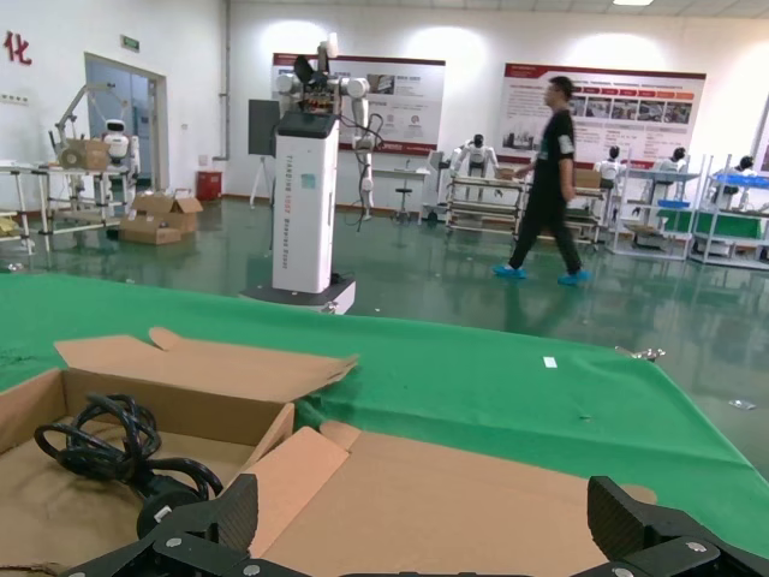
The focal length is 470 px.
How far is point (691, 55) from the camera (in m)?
6.049
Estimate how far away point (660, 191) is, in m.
6.065
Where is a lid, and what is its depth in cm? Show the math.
Pixel: (257, 373)
Endpoints: (60, 341), (331, 382)
Size in the image = sqrt((331 - 60)**2 + (382 - 341)**2) = 274 px
Actual size ~ 30.9 cm
Depth = focal length * actual size / size in the image = 470 * 30.9 / 274 = 53.0 cm
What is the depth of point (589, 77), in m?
6.260
